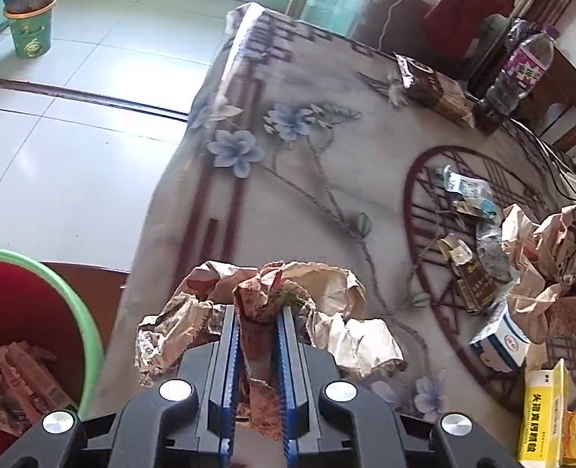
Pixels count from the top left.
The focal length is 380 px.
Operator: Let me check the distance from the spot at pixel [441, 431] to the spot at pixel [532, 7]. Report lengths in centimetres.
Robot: 136.5 cm
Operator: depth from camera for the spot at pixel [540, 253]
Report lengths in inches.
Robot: 6.4 in
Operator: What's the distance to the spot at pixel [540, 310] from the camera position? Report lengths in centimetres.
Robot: 14.8 cm
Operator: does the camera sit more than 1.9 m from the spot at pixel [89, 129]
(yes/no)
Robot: No
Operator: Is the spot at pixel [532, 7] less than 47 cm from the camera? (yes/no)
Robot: No
